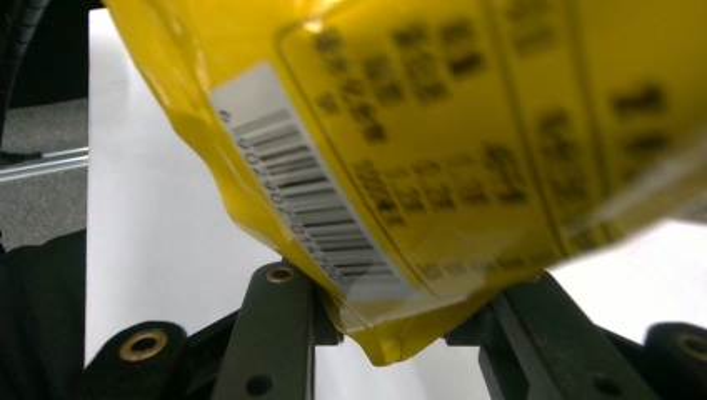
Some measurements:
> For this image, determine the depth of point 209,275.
Approximately 0.169 metres
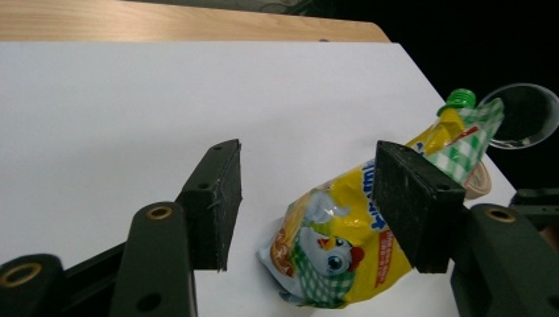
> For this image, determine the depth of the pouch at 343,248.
Approximately 0.196 metres
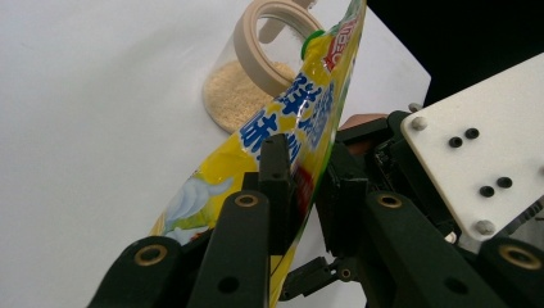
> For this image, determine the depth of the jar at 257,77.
Approximately 0.183 metres
